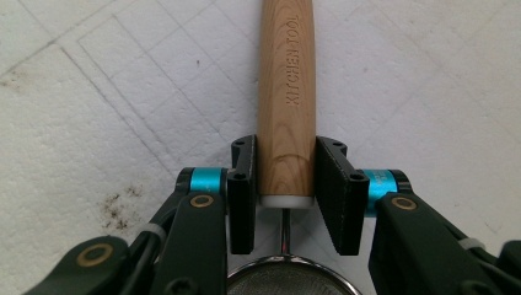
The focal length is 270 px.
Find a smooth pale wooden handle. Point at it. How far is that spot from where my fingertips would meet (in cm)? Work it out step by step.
Where the fingertips would meet: pixel (283, 165), depth ≈ 11.4 cm
Smooth pale wooden handle: pixel (286, 132), depth ≈ 8.5 cm
Forward = object depth − fingertip depth = 8.5 − 11.4 = -2.9 cm
Right of the fingertips ≈ -0.1 cm
Down from the fingertips ≈ -1.2 cm
Distance = √(forward² + right² + down²) = √((-2.9)² + (-0.1)² + (-1.2)²) = 3.1 cm
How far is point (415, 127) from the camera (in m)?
0.121
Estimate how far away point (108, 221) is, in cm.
10.6
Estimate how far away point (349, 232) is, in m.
0.072
